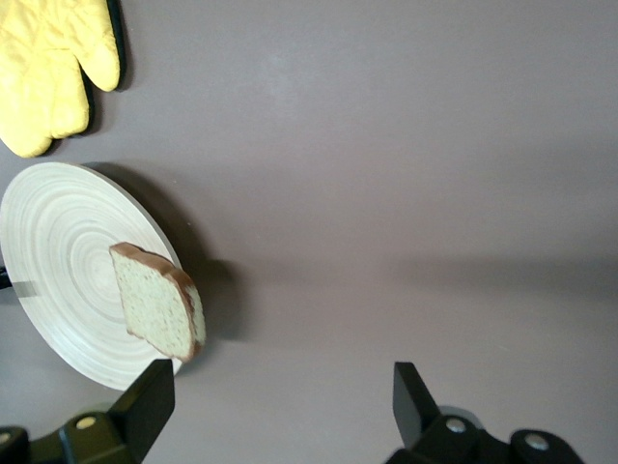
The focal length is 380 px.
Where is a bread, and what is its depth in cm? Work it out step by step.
Position in the image: (161, 304)
Opposite edges: (149, 252), (173, 357)
Apparent size = √((173 − 149)² + (357 − 252)²) = 108 px
Real size ≈ 11.3 cm
Distance = focal length × real size ÷ apparent size = 380 × 11.3 ÷ 108 = 39.8 cm
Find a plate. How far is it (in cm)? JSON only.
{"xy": [63, 212], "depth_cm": 44.5}
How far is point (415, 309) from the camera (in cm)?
34.7
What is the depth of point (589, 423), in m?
0.321
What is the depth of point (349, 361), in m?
0.391
